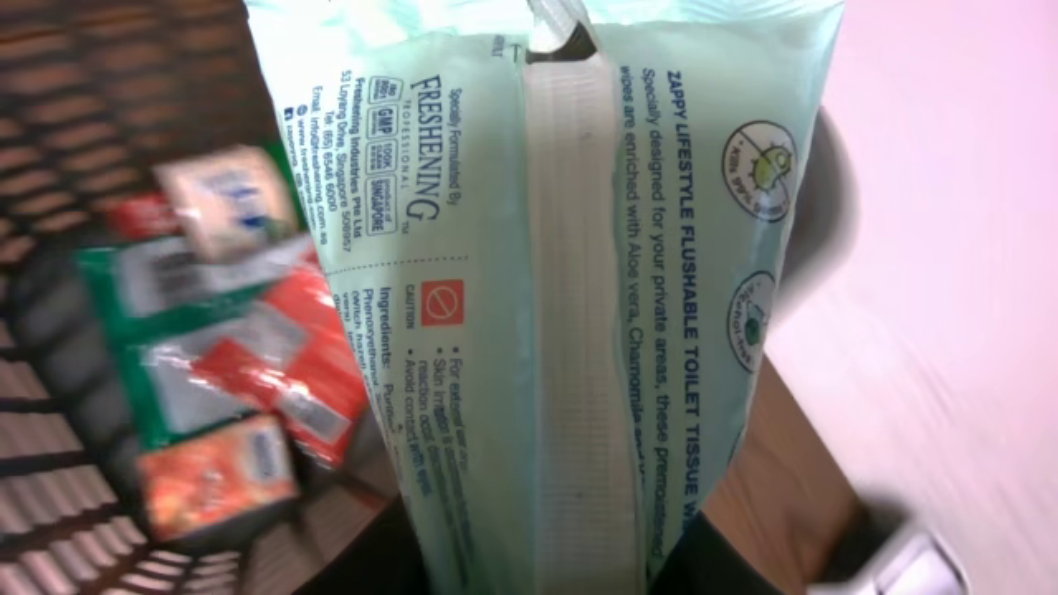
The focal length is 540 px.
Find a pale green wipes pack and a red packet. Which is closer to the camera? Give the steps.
Pale green wipes pack: pixel (549, 147), depth ≈ 7.0 cm
Red packet: pixel (219, 476), depth ≈ 31.7 cm
Depths: 7.0 < 31.7
Closer to the camera: pale green wipes pack
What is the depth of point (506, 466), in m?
0.065
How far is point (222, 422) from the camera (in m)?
0.344
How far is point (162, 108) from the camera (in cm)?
30.1
